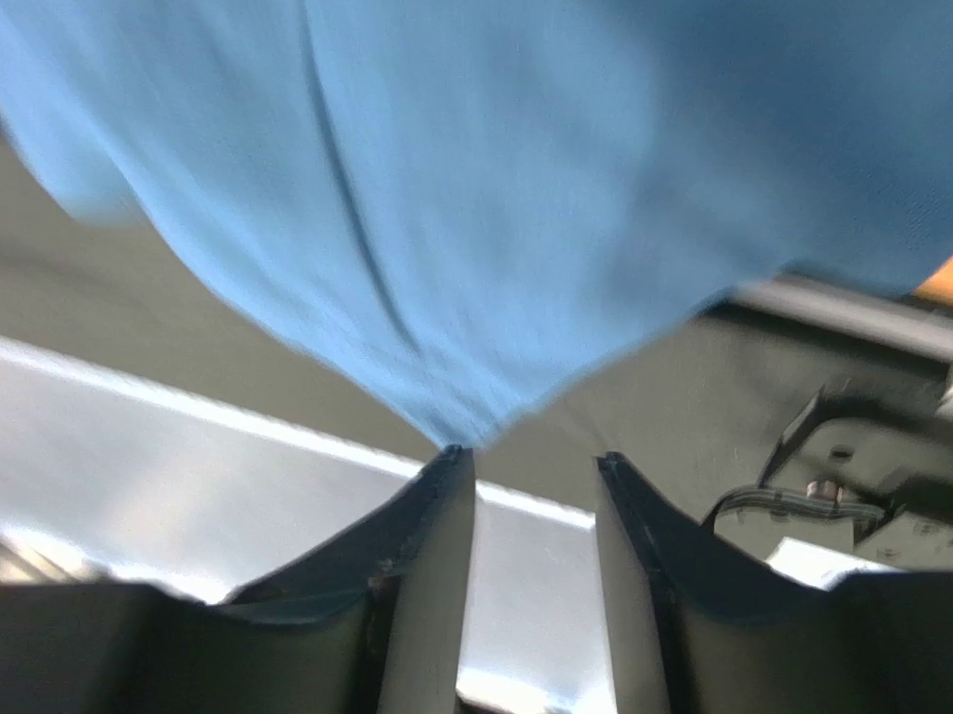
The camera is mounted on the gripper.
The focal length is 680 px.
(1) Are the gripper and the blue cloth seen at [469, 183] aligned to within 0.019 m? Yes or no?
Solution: no
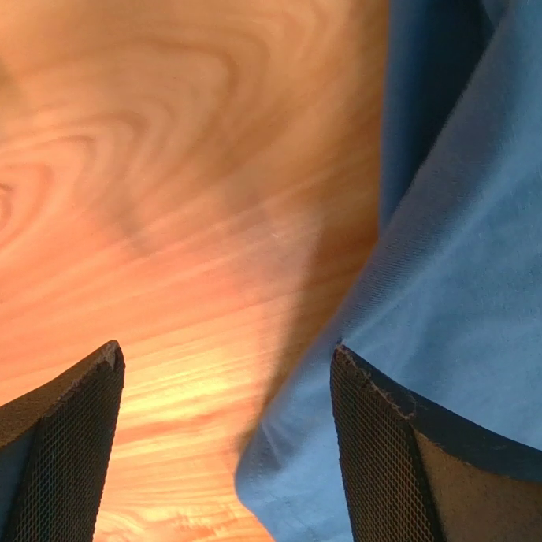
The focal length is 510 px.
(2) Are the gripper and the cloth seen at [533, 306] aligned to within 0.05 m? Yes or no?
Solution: no
